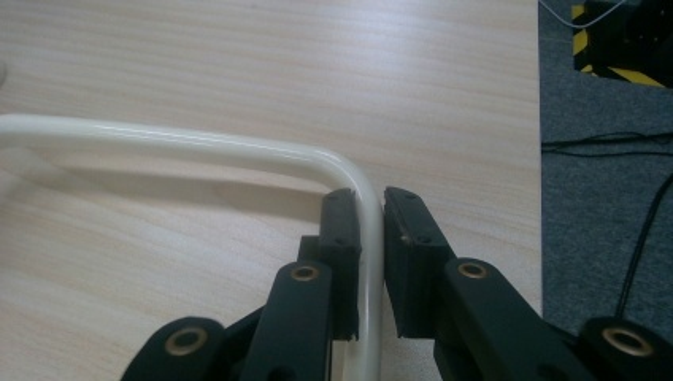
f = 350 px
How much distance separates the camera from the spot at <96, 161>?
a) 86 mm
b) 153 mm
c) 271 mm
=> b
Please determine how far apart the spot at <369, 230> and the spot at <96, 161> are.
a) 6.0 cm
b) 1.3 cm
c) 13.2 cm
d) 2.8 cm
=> c
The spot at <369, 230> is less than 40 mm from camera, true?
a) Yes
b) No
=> b
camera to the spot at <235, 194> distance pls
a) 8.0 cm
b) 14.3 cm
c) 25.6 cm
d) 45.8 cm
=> b
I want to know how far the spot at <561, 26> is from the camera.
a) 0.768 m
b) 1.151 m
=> b
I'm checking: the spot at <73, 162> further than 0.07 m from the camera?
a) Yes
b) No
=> a
